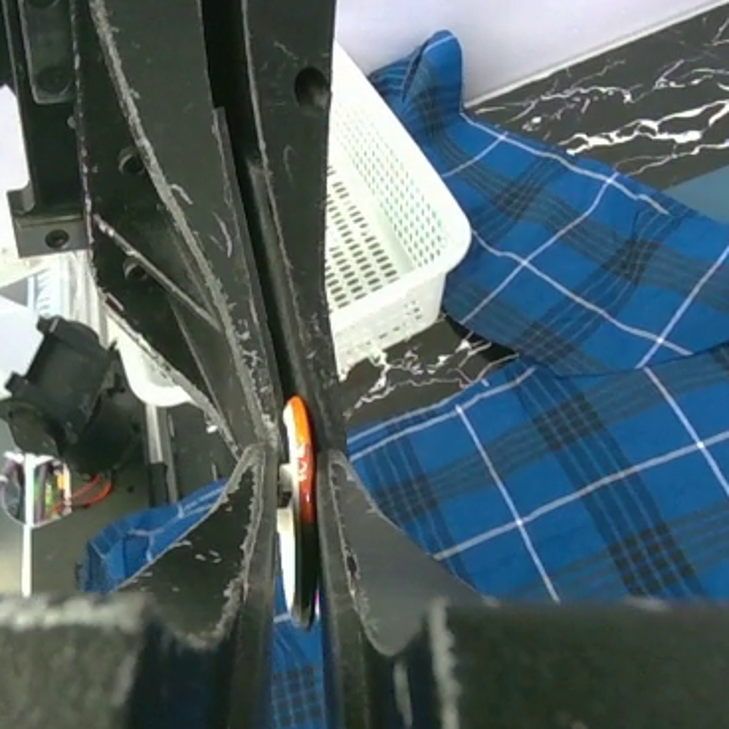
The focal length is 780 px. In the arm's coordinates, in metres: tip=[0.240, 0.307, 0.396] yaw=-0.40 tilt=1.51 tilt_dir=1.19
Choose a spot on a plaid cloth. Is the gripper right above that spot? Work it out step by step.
Plaid cloth: pixel (706, 428)
Spot straight below the gripper: (297, 464)
Offset right in the picture ≈ 0.159 m
Offset up in the picture ≈ 0.180 m
Picture right, in the arm's axes = (cos(yaw), sin(yaw)) = (cos(-0.40), sin(-0.40)) = (0.921, -0.389)
Picture up, in the arm's axes = (-sin(yaw), cos(yaw)) = (0.389, 0.921)
Move = offset right × picture right + offset up × picture up = 0.159 × (0.921, -0.389) + 0.180 × (0.389, 0.921) = (0.216, 0.104) m
Target = tip + move = (0.240, 0.307) + (0.216, 0.104) = (0.456, 0.411) m
Length of the move = √(0.216² + 0.104²) = 0.240 m
Lined up (within 0.02 m)? 0.240 ≥ 0.02, so no
